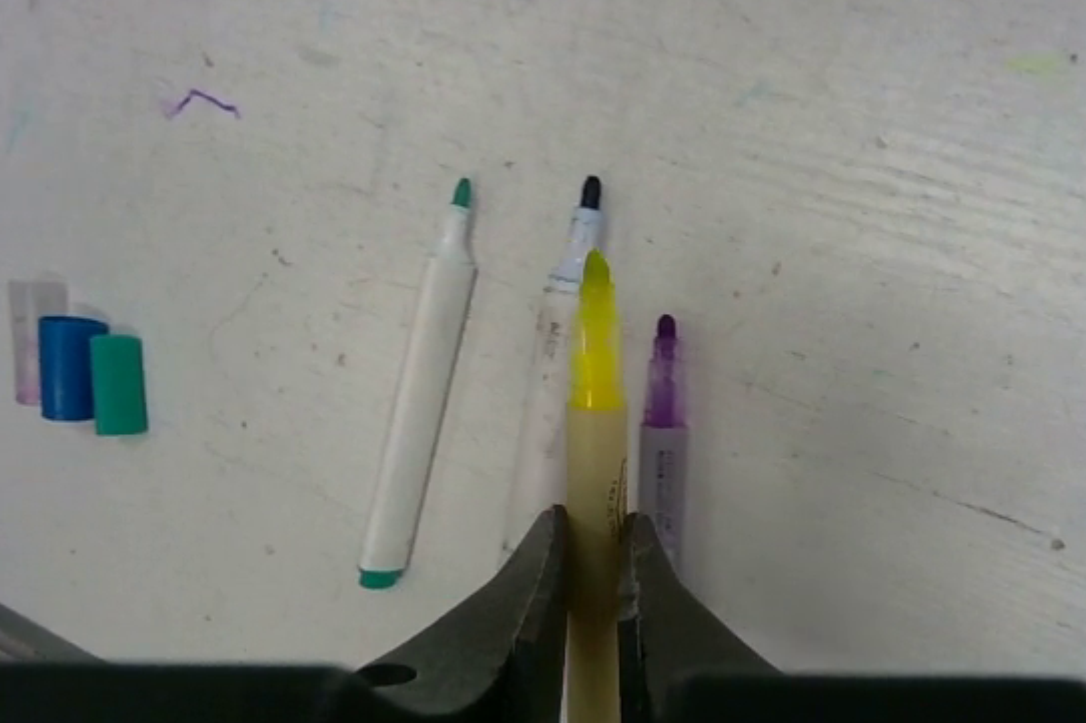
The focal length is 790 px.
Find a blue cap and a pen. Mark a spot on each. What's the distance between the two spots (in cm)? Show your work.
Blue cap: at (63, 333), depth ≈ 23.3 cm
Pen: at (451, 273), depth ≈ 19.3 cm
Difference in the image plane ≈ 12.7 cm
Depth difference = 23.3 - 19.3 = 4.0 cm
Total distance = √(difference in the image plane² + depth difference²) = √(12.7² + 4.0²) = 13.3 cm
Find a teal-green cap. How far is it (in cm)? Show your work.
Location: (117, 353)
Opposite edges: (115, 336), (122, 436)
Span in the image = √((122 - 115)² + (436 - 336)²) = 100 px
Real span ≈ 3.0 cm
Depth = focal length · real span / span in the image = 790 · 3.0 / 100 = 23.7 cm
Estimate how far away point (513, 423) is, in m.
0.203
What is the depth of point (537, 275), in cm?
19.5
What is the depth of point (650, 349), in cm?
18.9
